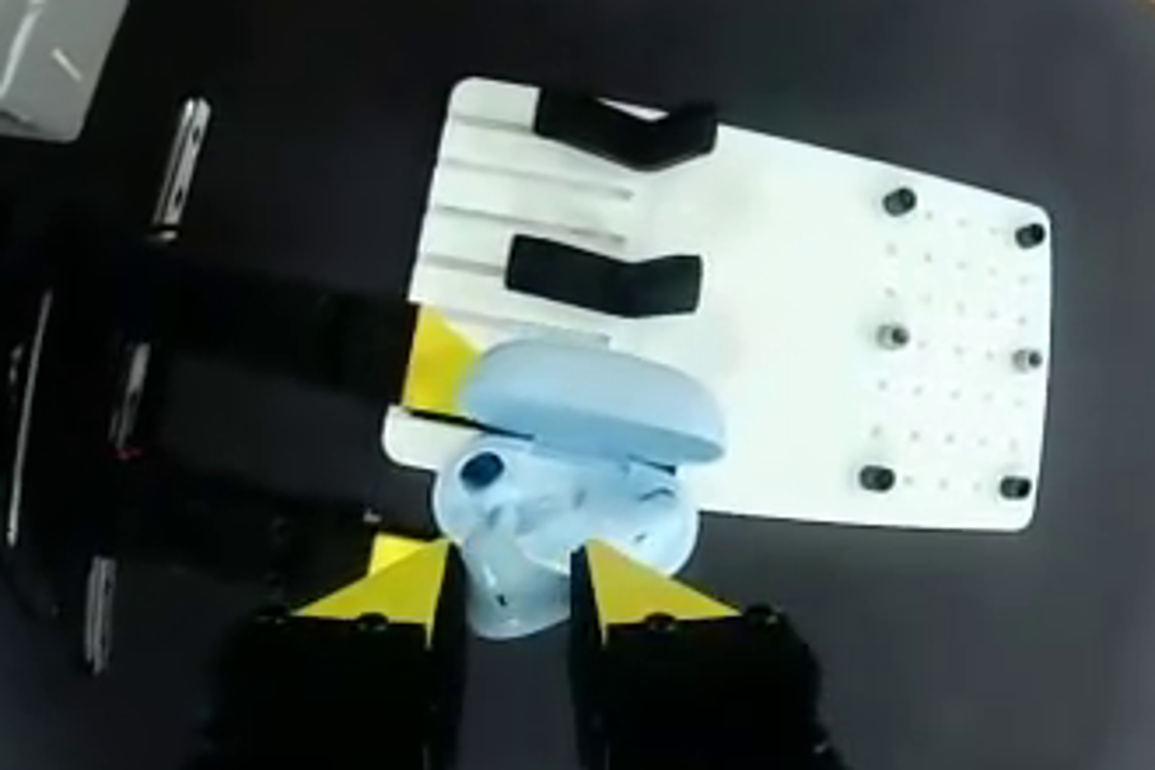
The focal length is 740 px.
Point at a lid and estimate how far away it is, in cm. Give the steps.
Location: (603, 404)
Endpoints: (465, 376), (723, 427)
Size in the image = sqrt((723 - 465)**2 + (427 - 376)**2) = 263 px
True size ~ 4.6 cm
Depth = focal length * true size / size in the image = 740 * 4.6 / 263 = 12.9 cm
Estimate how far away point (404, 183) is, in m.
0.30
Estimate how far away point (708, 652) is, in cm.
8.8
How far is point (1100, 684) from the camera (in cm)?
27.4
